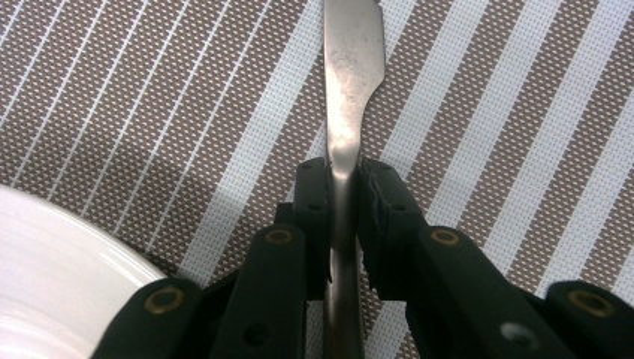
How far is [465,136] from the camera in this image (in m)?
0.108

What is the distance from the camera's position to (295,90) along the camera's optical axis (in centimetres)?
10.9

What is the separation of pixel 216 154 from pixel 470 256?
8.1 centimetres

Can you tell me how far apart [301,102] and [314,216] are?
49mm

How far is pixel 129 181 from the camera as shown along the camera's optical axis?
108 mm

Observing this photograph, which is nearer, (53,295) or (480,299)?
(480,299)

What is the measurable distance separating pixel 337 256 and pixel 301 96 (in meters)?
0.053

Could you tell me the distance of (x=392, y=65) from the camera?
106 millimetres

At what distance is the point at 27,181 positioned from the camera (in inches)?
4.24

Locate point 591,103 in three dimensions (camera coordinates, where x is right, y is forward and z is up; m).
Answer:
(0.092, 0.108, 0.025)

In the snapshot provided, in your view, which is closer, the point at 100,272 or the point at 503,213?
the point at 100,272

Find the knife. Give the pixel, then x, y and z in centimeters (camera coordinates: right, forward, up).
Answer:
(349, 90), at (0.9, 9.3, 2.5)

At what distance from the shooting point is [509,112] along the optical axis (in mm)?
108

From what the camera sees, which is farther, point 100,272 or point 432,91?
point 432,91

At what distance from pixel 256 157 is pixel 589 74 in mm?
115

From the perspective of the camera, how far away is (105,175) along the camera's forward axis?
108 millimetres

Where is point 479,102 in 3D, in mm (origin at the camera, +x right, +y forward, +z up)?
(55, 108, 26)

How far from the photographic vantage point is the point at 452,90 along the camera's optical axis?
10.8 centimetres
